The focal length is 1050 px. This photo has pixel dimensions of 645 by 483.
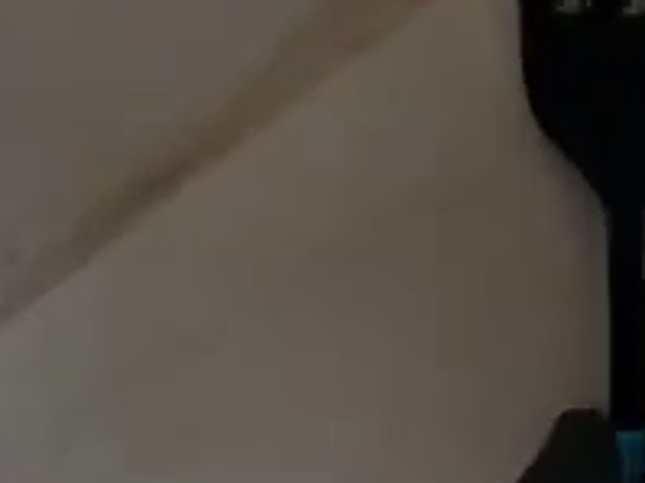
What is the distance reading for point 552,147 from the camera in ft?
0.328

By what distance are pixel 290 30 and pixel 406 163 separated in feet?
0.054

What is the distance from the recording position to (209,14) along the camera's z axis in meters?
0.103

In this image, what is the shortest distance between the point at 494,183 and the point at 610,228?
0.012 meters

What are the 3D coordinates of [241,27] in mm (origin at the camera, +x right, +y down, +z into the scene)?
(-7, -20, 103)

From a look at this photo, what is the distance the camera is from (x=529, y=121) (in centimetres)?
10.0

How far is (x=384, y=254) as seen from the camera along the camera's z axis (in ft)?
0.348

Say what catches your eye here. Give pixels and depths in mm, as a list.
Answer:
- teal-handled fork (630, 53): 94 mm

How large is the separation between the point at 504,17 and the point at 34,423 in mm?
65

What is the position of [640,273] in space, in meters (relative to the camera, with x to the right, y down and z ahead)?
(0.031, 0.003, 0.099)

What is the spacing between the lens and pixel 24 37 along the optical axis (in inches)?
4.22

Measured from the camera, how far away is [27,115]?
0.358ft

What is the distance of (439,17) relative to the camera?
99 millimetres

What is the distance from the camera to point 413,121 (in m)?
0.102

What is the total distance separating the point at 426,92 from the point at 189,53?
0.074ft
